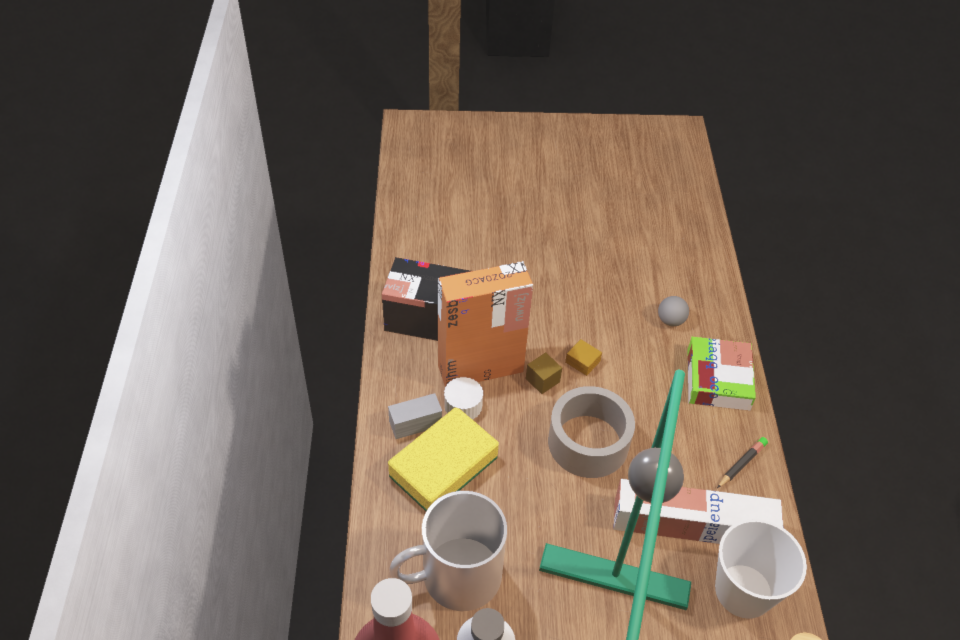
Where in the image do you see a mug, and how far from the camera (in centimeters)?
(459, 542), 107.1 centimeters

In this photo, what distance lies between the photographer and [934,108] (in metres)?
3.077

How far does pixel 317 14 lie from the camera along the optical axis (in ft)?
10.796

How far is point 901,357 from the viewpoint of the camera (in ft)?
7.993

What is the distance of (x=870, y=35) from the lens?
331.9 centimetres

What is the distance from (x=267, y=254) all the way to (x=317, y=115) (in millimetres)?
1396

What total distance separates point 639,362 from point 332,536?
1061 mm

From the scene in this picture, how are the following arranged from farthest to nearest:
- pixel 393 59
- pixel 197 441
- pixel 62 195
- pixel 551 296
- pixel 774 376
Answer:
1. pixel 393 59
2. pixel 62 195
3. pixel 774 376
4. pixel 551 296
5. pixel 197 441

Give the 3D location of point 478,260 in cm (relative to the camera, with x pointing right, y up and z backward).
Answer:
(-0.2, 8.2, -134.5)

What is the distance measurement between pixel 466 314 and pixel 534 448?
0.604ft

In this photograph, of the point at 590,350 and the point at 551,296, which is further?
the point at 551,296

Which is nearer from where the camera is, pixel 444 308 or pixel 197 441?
pixel 444 308

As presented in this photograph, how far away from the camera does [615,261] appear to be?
1.352 m

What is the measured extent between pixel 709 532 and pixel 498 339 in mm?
322

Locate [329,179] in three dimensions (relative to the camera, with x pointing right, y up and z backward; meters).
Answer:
(-0.427, 0.399, -2.778)

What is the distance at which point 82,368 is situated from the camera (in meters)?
2.333

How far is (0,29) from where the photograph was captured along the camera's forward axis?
3.179m

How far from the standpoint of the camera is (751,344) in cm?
123.1
